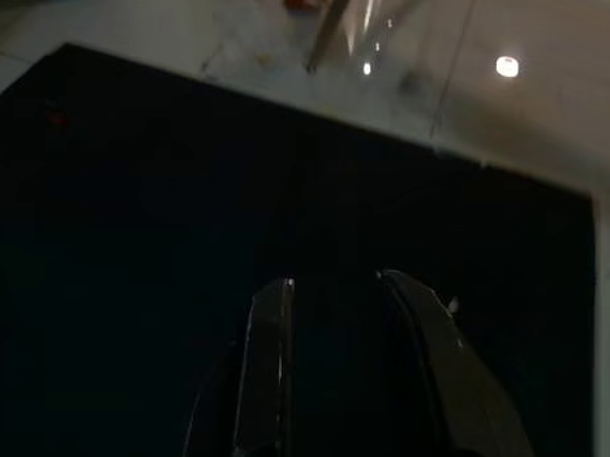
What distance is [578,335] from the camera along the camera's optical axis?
2.925 ft

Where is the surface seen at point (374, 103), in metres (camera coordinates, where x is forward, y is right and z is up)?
(1.184, 0.157, 0.281)

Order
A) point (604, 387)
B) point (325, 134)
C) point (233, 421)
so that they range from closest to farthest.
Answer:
point (233, 421), point (604, 387), point (325, 134)

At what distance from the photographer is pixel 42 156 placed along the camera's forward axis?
992 millimetres

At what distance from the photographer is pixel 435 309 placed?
0.296ft

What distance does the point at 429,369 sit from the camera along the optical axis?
0.255ft

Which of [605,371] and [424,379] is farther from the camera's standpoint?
[605,371]

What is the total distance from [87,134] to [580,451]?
1.010 metres

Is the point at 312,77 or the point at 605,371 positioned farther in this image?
the point at 312,77

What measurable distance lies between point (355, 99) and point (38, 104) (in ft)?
2.212

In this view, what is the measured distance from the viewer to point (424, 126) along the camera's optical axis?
45.53 inches

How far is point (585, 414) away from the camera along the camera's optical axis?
2.668 ft

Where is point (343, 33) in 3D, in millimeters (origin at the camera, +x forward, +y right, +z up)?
(1332, 98, 497)

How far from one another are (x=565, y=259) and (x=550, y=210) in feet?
0.387

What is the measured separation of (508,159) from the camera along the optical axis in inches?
44.23

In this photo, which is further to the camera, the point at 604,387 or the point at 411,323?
the point at 604,387

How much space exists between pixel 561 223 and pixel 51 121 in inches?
40.48

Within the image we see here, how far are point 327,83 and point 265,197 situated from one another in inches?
14.65

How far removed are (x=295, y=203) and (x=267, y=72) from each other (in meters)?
0.390

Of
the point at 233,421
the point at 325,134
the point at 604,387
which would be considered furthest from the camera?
the point at 325,134

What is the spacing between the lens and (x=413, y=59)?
1.299 meters

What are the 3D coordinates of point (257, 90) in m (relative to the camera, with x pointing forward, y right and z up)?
(1.167, -0.106, 0.307)

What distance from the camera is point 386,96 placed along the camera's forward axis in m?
1.203
